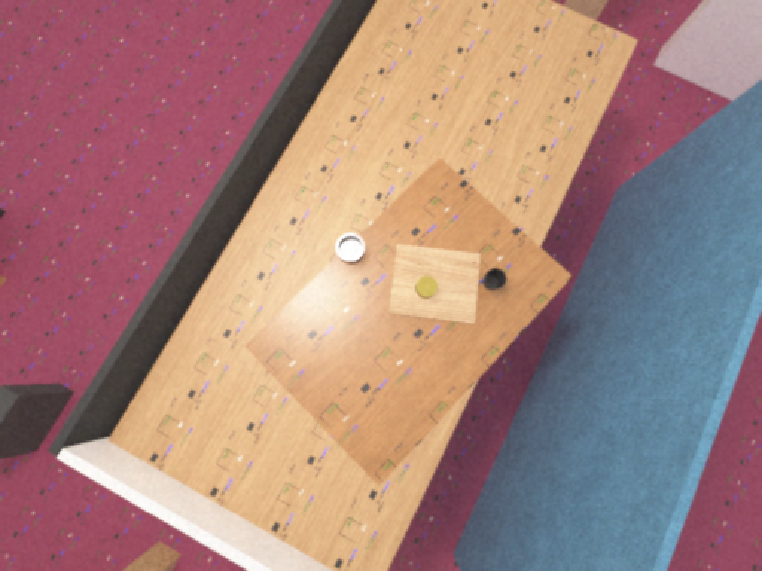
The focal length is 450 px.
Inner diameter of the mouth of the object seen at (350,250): 58 mm
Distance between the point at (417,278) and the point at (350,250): 176 mm
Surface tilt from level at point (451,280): 0°
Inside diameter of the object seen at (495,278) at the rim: 48 mm
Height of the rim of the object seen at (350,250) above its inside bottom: 38 mm
